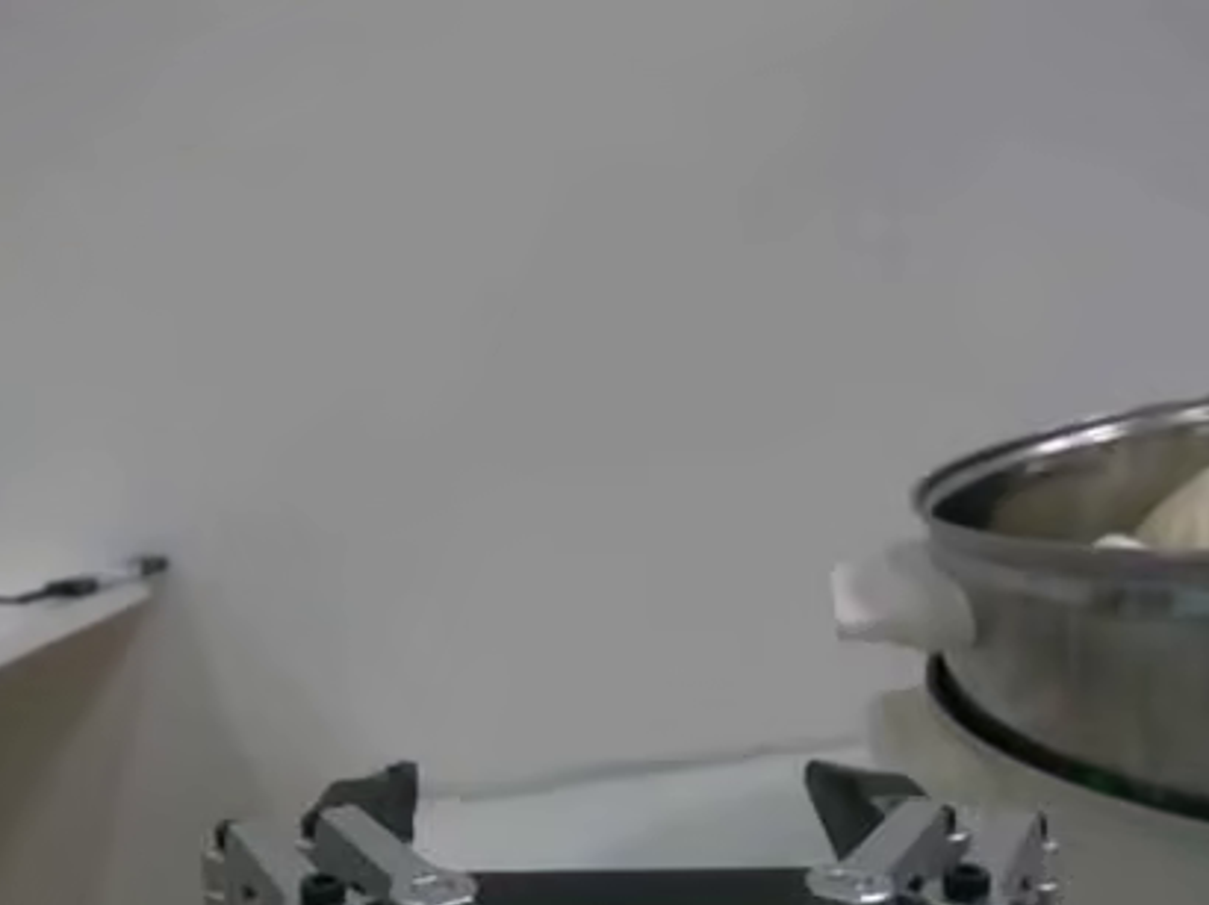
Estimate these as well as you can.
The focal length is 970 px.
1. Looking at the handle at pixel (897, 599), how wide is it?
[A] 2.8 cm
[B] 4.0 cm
[B]
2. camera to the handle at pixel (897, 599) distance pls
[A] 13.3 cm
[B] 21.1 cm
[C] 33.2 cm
[C]
